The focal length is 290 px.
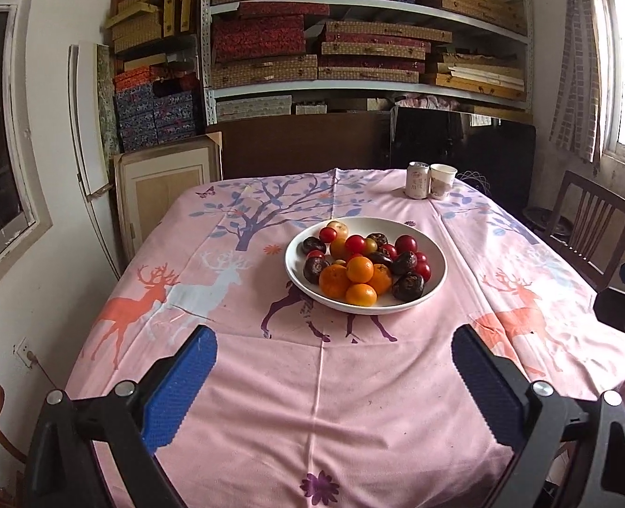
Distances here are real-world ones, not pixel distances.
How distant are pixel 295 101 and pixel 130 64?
104.4 centimetres

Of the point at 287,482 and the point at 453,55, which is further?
the point at 453,55

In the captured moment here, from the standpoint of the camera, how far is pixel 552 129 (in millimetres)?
1135

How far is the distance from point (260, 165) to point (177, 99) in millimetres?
629

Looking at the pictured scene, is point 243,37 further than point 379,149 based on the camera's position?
No

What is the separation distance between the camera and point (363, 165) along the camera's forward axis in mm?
1436

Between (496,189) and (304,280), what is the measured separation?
4.943 ft

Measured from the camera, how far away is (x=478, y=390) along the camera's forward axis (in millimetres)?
79

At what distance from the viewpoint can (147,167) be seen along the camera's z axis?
1.317m

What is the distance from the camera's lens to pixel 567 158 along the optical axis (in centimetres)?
108.4

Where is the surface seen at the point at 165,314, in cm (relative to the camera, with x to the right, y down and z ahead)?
(-22.3, 9.2, 39.3)

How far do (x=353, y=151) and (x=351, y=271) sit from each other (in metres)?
1.170

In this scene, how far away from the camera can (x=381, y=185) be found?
0.805 meters

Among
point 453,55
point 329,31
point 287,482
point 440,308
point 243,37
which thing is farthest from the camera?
point 453,55

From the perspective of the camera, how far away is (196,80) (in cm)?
132.2

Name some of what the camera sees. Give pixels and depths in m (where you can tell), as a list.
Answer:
- drink can (416,180): 0.701 m
- white bowl (432,251): 0.465 m
- paper cup (442,181): 0.684 m
- wooden chair (591,226)

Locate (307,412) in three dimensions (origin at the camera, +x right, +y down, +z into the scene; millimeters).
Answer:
(-8, 163, 266)

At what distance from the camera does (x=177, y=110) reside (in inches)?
52.23
